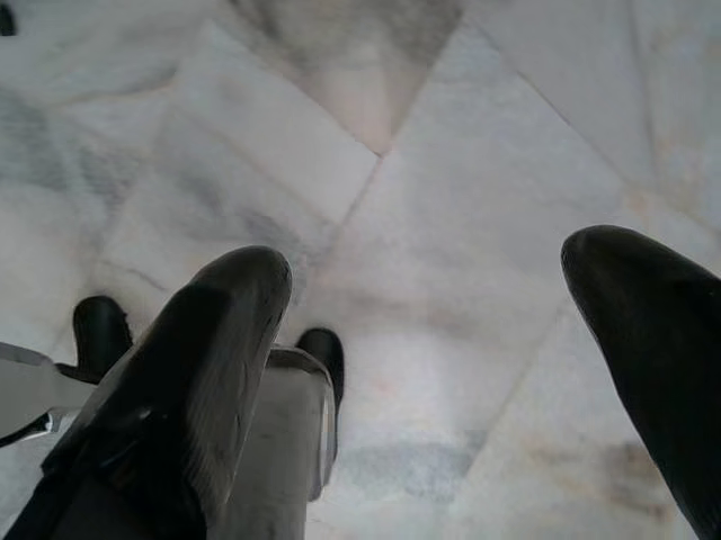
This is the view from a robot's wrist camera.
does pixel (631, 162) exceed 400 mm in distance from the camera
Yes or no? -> Yes.
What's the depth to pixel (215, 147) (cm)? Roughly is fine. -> Maybe 63 cm.
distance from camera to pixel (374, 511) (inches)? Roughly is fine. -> 25 in.
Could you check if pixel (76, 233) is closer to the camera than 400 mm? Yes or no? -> No.
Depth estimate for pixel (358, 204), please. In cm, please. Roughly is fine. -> I'd say 64 cm.
